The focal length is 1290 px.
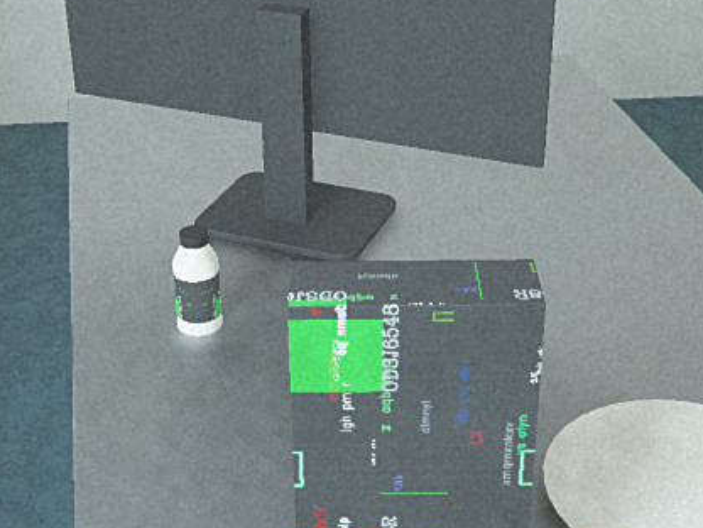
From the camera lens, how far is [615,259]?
151.8 cm

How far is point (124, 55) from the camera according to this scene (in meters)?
1.589

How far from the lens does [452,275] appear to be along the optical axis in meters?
0.891

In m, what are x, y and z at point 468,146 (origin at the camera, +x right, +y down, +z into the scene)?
(0.134, -0.134, 1.467)

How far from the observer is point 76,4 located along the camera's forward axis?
1579mm

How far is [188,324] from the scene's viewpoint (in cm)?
138.0

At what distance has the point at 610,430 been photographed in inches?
48.12

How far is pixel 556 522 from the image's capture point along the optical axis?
113.3 cm

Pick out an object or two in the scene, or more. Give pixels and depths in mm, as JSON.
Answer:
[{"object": "plate", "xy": [688, 491], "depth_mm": 1160}, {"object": "bottle", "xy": [196, 283], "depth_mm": 1352}, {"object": "box", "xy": [414, 444], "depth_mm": 917}]

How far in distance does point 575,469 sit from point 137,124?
943mm

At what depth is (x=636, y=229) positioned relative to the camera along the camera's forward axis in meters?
1.581

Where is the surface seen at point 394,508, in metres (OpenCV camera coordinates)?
(0.031, 0.178, 0.947)
